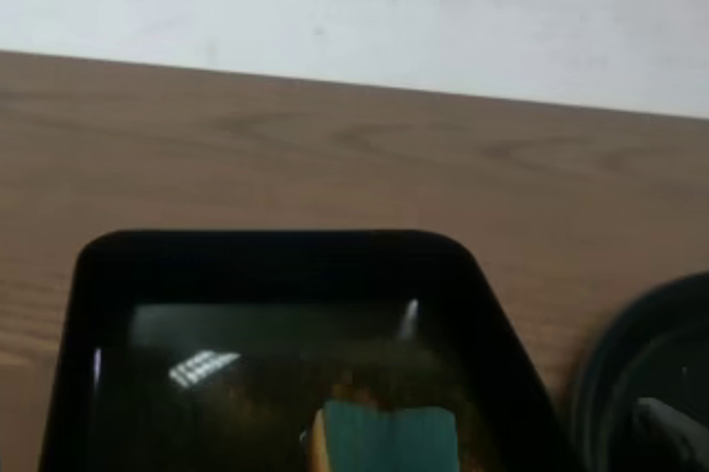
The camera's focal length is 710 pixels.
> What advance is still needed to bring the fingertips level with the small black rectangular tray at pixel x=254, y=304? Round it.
Around 22 centimetres forward.
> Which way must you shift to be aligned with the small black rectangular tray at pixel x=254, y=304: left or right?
From what I can see, left.
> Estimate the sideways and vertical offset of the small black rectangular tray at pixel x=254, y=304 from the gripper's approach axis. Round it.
It's 3 centimetres left and 14 centimetres down in the gripper's frame.
